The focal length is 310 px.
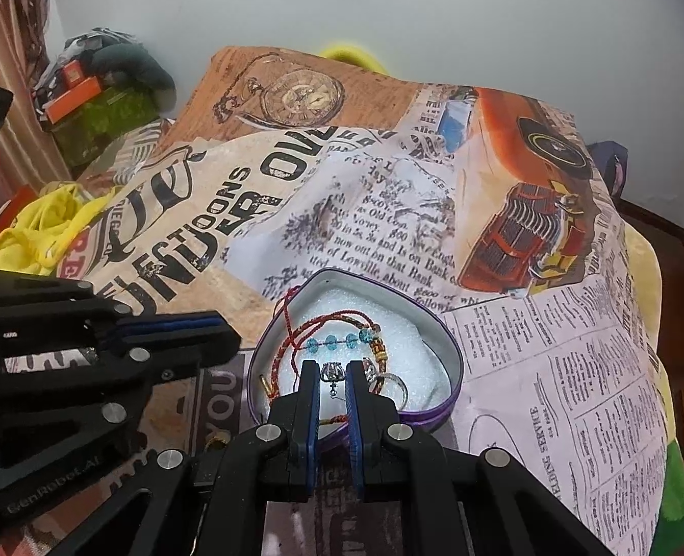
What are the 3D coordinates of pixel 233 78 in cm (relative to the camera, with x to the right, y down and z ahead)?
(-19.0, -36.4, 46.2)

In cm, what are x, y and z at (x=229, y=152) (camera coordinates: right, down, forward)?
(-10.8, -12.4, 27.8)

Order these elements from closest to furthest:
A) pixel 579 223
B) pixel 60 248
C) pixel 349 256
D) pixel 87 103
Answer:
pixel 349 256
pixel 579 223
pixel 60 248
pixel 87 103

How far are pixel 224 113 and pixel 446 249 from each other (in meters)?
0.411

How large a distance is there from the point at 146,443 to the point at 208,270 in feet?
0.391

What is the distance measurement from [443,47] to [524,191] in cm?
100.5

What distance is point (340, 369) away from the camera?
0.488ft

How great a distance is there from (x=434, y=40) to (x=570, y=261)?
44.65 inches

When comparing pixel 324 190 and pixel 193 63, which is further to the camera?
pixel 193 63

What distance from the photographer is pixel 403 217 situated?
22.7 centimetres

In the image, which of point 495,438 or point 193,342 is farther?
point 495,438

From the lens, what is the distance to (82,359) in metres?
0.137

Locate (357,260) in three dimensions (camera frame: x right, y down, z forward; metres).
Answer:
(0.010, -0.012, 0.212)

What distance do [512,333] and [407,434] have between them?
0.428 ft

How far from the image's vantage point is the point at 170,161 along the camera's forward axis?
0.398 m

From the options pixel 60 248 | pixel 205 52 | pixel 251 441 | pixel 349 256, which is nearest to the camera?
pixel 251 441

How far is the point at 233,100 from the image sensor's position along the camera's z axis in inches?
17.13

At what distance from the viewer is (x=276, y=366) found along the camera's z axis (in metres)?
0.151

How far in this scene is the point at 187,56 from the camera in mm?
1096

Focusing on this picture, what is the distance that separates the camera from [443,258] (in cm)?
21.2

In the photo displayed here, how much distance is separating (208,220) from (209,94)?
38.8 cm

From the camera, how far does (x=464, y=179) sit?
0.256 metres

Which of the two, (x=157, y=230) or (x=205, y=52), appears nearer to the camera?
(x=157, y=230)
